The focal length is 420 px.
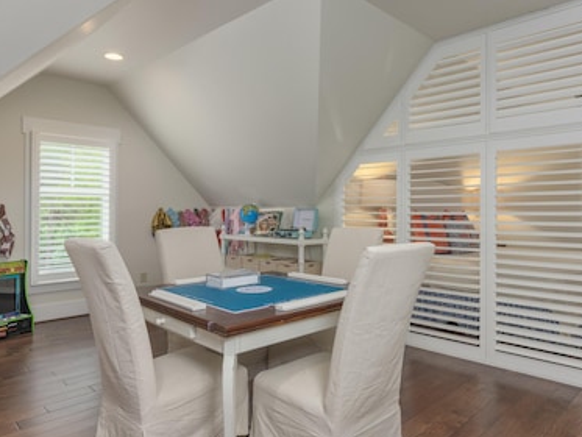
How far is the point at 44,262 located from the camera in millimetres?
4526

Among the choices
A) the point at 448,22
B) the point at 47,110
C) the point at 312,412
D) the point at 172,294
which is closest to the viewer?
the point at 312,412

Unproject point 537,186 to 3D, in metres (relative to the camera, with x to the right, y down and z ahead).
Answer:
(1.80, -0.24, 2.96)

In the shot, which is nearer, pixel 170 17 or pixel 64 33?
pixel 64 33

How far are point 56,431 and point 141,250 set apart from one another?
305cm

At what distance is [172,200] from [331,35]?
332 cm

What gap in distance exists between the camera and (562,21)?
8.89ft

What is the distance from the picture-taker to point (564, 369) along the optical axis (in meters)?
2.78

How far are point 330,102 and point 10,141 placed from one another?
3188 mm

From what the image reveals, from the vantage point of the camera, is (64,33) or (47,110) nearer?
(64,33)

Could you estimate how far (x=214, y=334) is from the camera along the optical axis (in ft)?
5.40

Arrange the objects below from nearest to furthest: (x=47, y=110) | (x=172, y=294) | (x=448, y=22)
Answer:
(x=172, y=294)
(x=448, y=22)
(x=47, y=110)

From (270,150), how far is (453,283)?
6.83ft

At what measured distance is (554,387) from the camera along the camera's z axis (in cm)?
271

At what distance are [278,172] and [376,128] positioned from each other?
3.63 feet

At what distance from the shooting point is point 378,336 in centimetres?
157

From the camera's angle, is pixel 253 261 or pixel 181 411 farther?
pixel 253 261

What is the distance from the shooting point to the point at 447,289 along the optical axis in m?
3.40

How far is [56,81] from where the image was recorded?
454cm

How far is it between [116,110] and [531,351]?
4.75m

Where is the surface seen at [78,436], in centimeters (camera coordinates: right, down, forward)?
(-107, 111, 229)

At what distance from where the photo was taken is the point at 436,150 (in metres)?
3.42

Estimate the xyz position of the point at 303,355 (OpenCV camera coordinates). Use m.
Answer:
(0.08, 0.80, 2.53)
